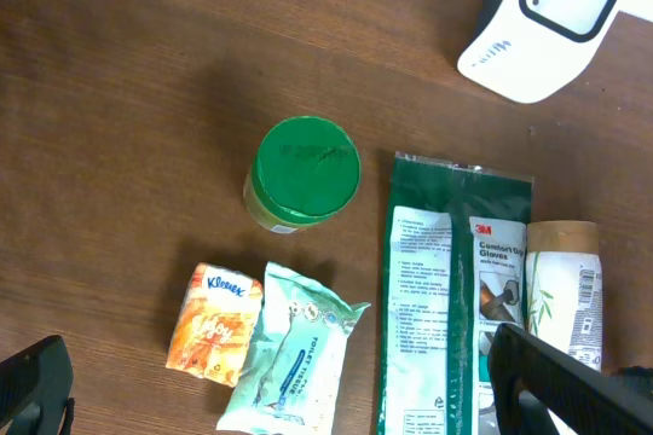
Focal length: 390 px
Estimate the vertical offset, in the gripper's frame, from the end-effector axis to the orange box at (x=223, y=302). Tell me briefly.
It's 10.3cm down in the gripper's frame.
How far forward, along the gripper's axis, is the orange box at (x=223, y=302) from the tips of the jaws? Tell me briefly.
15.1cm ahead.
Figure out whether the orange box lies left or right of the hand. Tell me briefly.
The answer is left.
